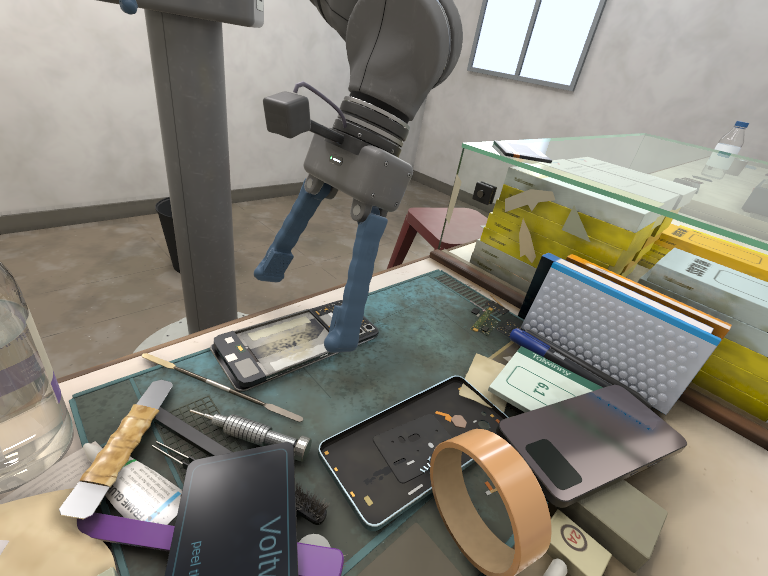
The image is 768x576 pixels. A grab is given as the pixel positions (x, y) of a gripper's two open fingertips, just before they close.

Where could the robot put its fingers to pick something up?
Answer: [[387, 400], [403, 419]]

